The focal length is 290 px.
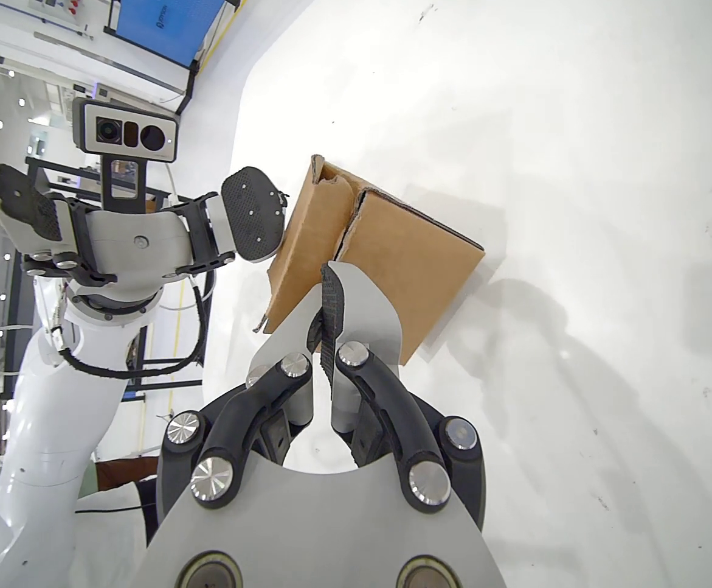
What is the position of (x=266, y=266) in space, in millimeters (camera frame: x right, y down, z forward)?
(-118, -34, 362)

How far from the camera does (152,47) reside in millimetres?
2622

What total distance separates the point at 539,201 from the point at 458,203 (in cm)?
4.6

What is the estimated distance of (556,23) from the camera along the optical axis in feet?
0.470

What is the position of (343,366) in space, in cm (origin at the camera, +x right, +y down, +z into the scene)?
(-0.5, 2.0, 8.2)

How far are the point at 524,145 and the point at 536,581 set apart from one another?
220 mm

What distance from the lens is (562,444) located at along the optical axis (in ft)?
0.453

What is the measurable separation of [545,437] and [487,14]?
0.818 ft

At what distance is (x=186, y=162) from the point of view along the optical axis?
9.486ft

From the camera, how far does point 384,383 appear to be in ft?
0.259

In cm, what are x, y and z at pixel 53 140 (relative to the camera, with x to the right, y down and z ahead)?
(-385.9, -194.4, 312.2)

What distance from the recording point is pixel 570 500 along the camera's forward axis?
0.133 m

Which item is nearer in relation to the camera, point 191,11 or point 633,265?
point 633,265

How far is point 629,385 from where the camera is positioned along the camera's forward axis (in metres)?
0.122

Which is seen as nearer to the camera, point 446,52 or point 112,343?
point 446,52

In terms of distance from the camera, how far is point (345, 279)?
10.8cm

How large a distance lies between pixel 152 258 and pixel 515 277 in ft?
0.689

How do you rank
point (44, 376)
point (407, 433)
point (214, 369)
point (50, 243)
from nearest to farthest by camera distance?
point (407, 433) < point (50, 243) < point (44, 376) < point (214, 369)

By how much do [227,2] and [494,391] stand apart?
140.78 inches

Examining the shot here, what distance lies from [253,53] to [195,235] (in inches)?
98.82

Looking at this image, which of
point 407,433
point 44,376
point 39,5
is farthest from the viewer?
point 39,5

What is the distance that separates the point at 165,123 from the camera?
7.76 inches

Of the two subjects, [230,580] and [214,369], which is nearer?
[230,580]
